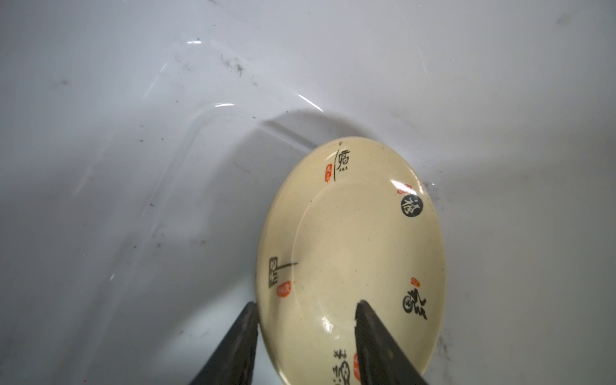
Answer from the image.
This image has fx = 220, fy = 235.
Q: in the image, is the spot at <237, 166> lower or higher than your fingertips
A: higher
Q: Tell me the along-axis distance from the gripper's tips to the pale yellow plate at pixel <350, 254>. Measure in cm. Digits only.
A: 4.8
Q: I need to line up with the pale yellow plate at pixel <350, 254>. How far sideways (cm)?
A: 3.0 to the right
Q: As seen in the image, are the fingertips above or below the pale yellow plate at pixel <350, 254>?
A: below
